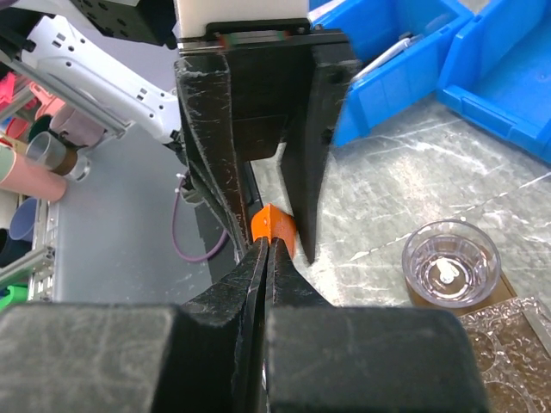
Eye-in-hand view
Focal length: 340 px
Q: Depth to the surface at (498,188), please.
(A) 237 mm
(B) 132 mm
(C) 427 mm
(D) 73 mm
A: C
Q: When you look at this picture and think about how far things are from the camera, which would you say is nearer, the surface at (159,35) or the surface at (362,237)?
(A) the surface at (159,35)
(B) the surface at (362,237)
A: A
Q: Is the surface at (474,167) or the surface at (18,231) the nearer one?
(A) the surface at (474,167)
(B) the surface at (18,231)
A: A
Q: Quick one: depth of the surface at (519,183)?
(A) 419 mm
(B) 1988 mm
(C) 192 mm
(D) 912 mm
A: A
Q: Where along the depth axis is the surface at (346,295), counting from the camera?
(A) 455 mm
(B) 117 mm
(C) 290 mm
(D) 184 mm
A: A
